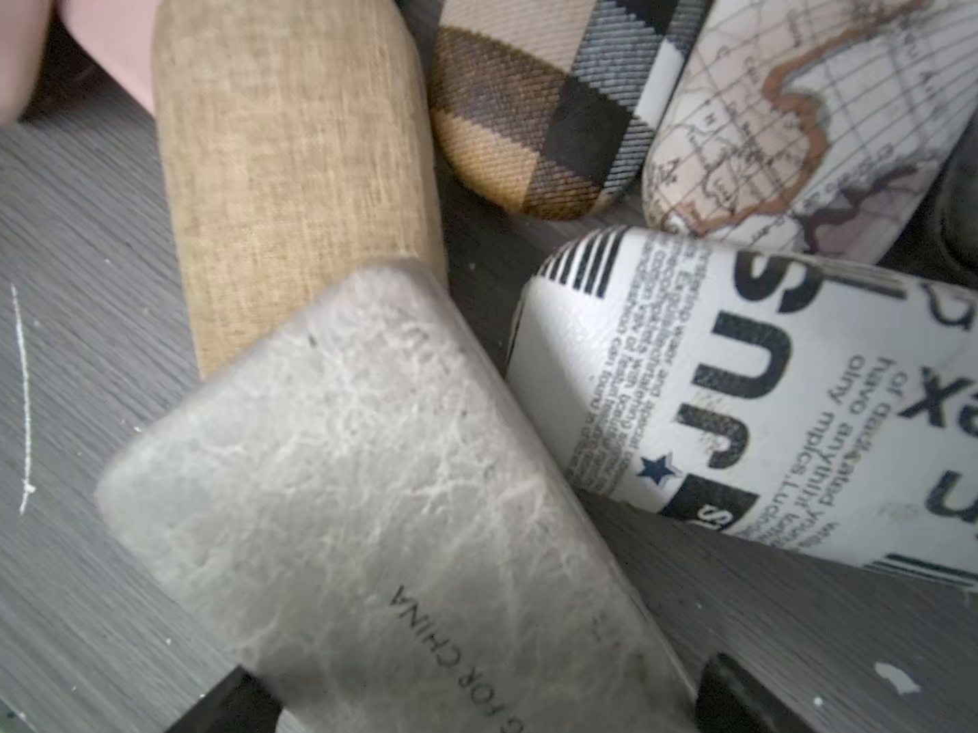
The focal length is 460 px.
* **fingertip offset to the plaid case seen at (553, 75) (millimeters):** right 10, up 105 and forward 63
